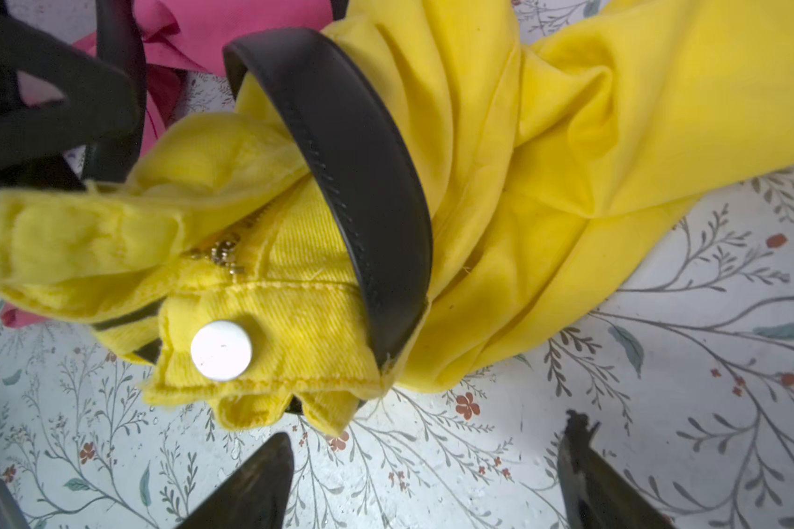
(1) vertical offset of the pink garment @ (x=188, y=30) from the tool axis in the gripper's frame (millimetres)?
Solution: 150 up
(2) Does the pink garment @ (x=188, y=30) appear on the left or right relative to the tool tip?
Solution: left
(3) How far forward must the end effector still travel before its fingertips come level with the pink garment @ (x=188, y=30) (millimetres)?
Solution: 305
